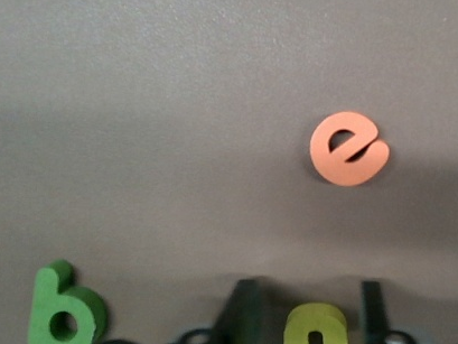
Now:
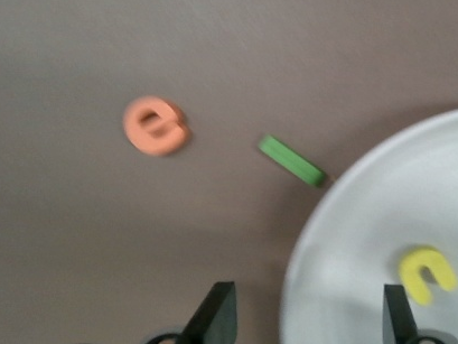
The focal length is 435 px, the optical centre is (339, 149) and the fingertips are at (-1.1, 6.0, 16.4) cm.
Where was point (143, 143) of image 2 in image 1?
[337, 172]
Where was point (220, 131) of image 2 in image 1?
[429, 139]
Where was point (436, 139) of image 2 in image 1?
out of view
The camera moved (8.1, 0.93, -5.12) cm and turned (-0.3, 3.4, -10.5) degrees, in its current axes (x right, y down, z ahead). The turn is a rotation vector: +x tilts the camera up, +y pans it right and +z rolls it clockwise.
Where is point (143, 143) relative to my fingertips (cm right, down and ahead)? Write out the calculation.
Same point in image 1: (337, 172)
Lens distortion: small
Corrected for the turn = (337, 172) rotated by (0.3, -3.4, 10.5) degrees = (307, 167)
Disparity in x = 307 − 143 = 164 px
Pixels from centre = 307 − 339 = -32 px
Depth = (focal length × move right − pixels from centre × move ahead) ÷ disparity = (435 × 8.1 − (-32) × (-5.12)) ÷ 164 = (3523.5 − 163.84) ÷ 164 = 3359.66 ÷ 164 = 20.5 cm
Right of the camera = (x − centre x) × depth ÷ focal length = (143 − 339) × 20.5 ÷ 435 = -9.2 cm
Down from the camera = (y − centre y) × depth ÷ focal length = (143 − 149) × 20.5 ÷ 435 = -0.3 cm
From the fingertips = (right, down, depth) − fingertips = (-9.2, -0.3, 20.5) − (-1.1, 6.0, 16.4) = (-8.1, -6.3, 4.1) cm
Would the fingertips close on that exact spot? no
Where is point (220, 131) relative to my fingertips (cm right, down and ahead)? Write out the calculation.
Same point in image 1: (429, 139)
Lens distortion: small
Corrected for the turn = (429, 139) rotated by (0.3, -3.4, 10.5) degrees = (403, 151)
Disparity in x = 403 − 220 = 183 px
Pixels from centre = 403 − 339 = 64 px
Depth = (focal length × move right − pixels from centre × move ahead) ÷ disparity = (435 × 8.1 − 64 × (-5.12)) ÷ 183 = (3523.5 − (-327.68)) ÷ 183 = 3851.18 ÷ 183 = 21.0 cm
Right of the camera = (x − centre x) × depth ÷ focal length = (220 − 339) × 21.0 ÷ 435 = -5.7 cm
Down from the camera = (y − centre y) × depth ÷ focal length = (131 − 149) × 21.0 ÷ 435 = -0.9 cm
From the fingertips = (right, down, depth) − fingertips = (-5.7, -0.9, 21.0) − (-1.1, 6.0, 16.4) = (-4.6, -6.9, 4.6) cm
Would the fingertips close on that exact spot? no
